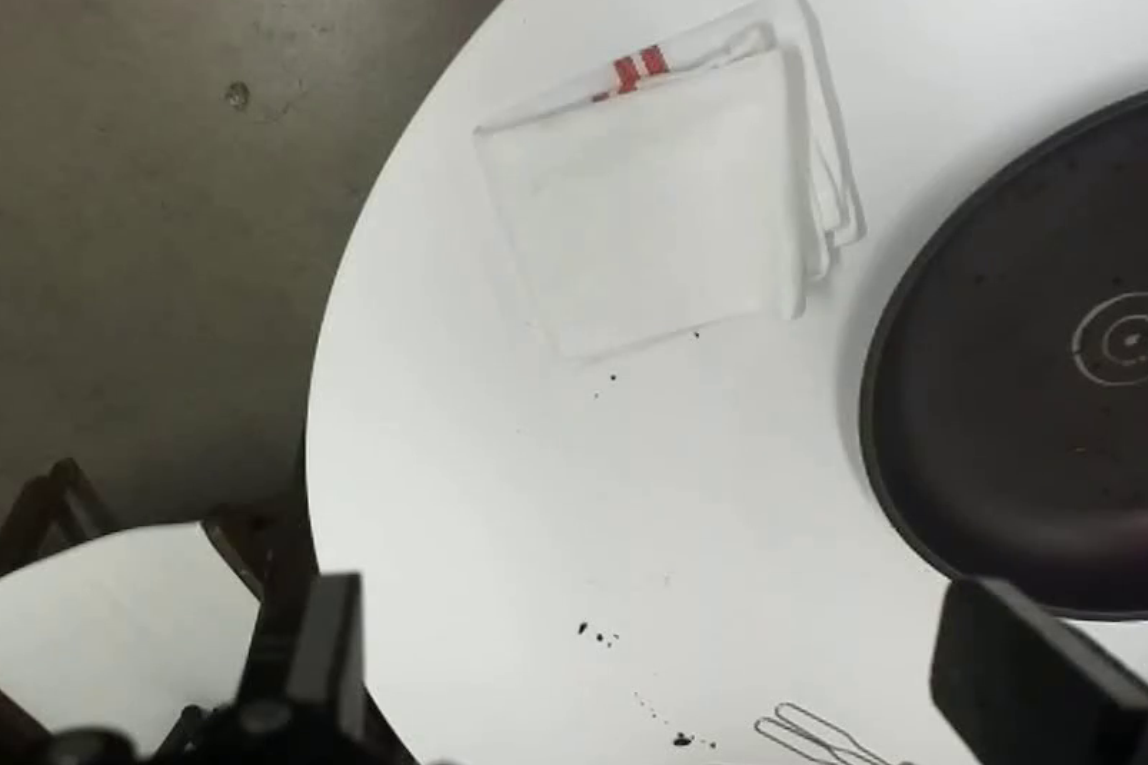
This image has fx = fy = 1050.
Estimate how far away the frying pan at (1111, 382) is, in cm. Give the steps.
Actual size ~ 28.4 cm
Opposite edges: (1111, 106), (1111, 618)
Size in the image = 618 - 106 = 512 px
Distance = focal length * actual size / size in the image = 1050 * 28.4 / 512 = 58.2 cm
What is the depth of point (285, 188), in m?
1.355
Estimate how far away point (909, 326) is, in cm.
59.6
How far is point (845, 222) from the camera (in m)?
0.573
